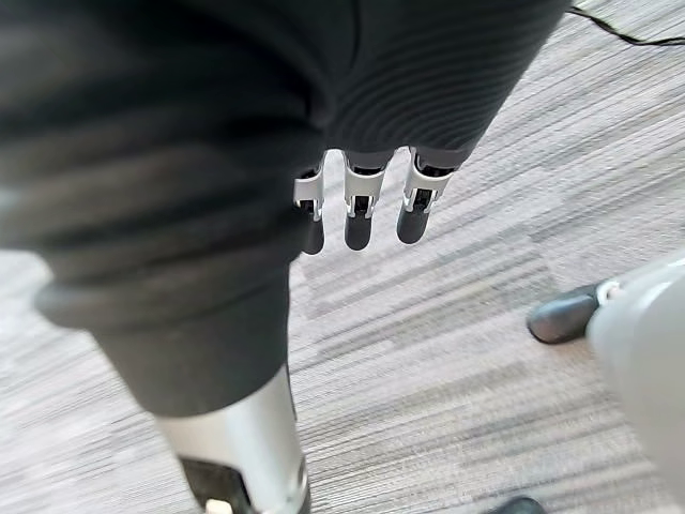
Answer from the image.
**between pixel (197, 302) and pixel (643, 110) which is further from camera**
pixel (643, 110)

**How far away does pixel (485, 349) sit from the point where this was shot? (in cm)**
approx. 50.1cm

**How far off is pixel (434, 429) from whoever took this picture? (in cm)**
approx. 50.8cm

